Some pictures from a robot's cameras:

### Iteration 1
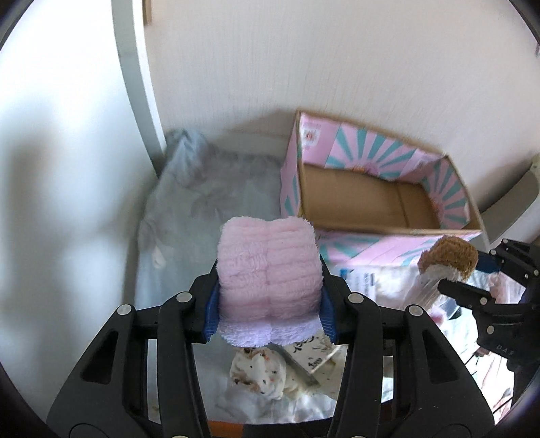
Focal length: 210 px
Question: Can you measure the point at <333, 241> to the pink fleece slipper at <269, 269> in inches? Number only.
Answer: 5.2


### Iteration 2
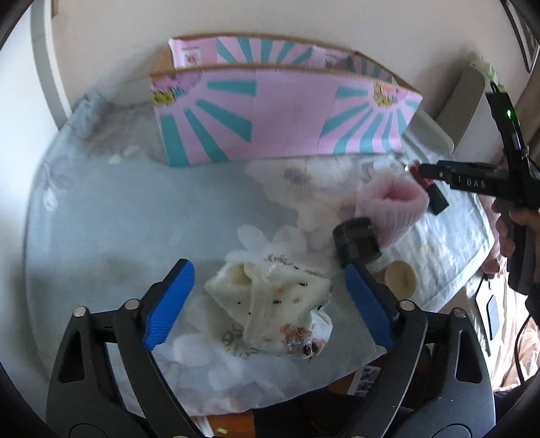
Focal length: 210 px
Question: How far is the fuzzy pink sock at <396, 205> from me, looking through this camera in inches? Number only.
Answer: 6.0

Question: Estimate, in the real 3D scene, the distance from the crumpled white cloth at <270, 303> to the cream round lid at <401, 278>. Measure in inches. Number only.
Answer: 4.4


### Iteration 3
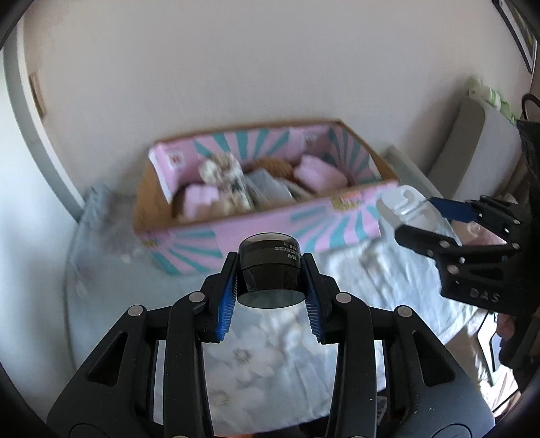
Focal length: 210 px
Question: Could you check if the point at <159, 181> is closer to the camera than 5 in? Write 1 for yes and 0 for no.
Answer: 0

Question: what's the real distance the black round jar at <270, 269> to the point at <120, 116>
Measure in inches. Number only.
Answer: 13.2

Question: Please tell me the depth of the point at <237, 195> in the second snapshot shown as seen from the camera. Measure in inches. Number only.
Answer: 7.7

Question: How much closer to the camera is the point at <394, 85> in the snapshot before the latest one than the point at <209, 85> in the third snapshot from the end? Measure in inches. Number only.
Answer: 3.1


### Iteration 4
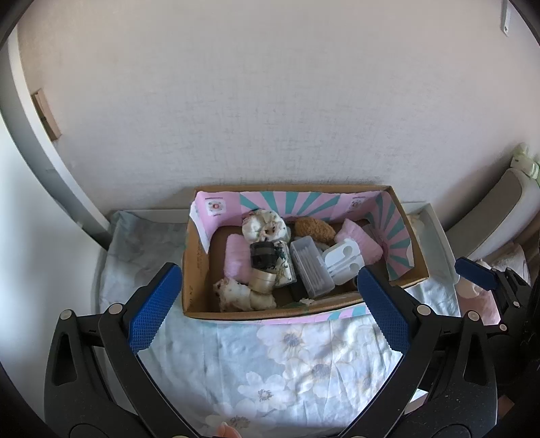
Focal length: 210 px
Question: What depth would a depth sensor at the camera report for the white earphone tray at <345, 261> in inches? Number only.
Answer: 11.8

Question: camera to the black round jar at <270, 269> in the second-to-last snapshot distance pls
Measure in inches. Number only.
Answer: 3.9

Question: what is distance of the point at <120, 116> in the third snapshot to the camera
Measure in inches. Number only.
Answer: 9.5

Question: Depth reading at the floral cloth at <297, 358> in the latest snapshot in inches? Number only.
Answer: 9.5

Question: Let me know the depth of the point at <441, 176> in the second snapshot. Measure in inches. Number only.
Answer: 6.4

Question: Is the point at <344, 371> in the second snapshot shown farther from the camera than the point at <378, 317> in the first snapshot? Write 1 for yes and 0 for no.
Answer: 1

